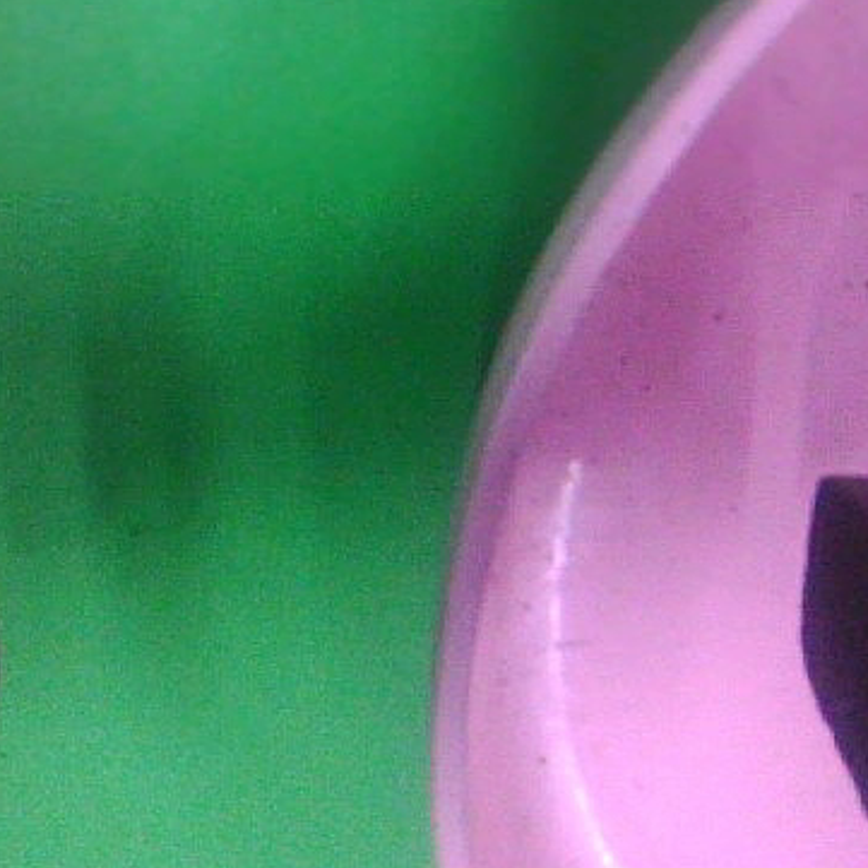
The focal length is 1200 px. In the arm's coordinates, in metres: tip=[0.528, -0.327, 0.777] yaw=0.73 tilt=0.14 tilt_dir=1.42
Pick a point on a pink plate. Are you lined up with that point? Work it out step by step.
Pink plate: at (845, 253)
Going straight down, the gripper lands at: (358, 517)
Offset right in the image ≈ 0.050 m
Offset up in the image ≈ 0.030 m
Image right, in the arm's axes = (cos(yaw), sin(yaw)) = (cos(0.73), sin(0.73)) = (0.745, 0.667)
Image up, in the arm's axes = (-sin(yaw), cos(yaw)) = (-0.667, 0.745)
Move = offset right × image right + offset up × image up = 0.050 × (0.745, 0.667) + 0.030 × (-0.667, 0.745) = (0.017, 0.056) m
Goal = tip + move = (0.528, -0.327) + (0.017, 0.056) = (0.545, -0.271) m
Length of the move = √(0.017² + 0.056²) = 0.059 m
Lined up (within 0.02 m)? 0.059 ≥ 0.02, so no
